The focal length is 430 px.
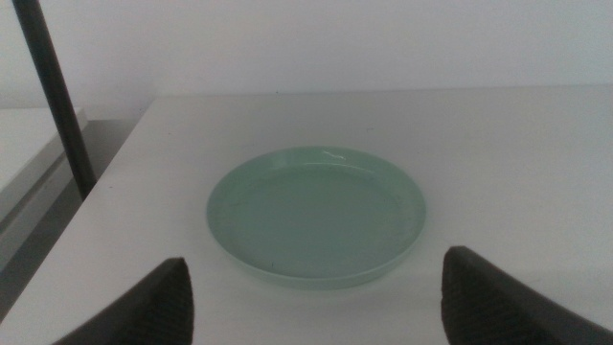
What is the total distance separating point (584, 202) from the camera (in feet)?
1.286

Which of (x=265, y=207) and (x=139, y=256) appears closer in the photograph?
(x=139, y=256)

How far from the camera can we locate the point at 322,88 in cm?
63.3

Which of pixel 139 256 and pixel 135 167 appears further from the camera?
pixel 135 167

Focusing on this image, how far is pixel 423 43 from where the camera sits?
59.8 cm

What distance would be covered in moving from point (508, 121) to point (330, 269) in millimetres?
347

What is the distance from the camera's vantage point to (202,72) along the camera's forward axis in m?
0.618

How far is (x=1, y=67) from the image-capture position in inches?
23.99

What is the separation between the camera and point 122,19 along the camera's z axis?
0.578 meters

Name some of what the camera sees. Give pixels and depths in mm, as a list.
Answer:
- dark post (57, 96): 392 mm

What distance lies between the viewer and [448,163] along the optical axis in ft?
1.507

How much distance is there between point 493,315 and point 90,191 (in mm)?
431

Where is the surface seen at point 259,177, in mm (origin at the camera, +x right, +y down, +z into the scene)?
(-47, 5, 433)

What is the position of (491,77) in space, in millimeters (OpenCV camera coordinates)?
(265, -136, 622)

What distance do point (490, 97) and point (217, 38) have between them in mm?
388

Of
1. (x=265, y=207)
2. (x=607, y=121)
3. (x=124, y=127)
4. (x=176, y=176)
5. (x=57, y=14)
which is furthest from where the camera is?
(x=124, y=127)

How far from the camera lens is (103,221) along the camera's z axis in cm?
38.5

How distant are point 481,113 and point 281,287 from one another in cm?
38.5
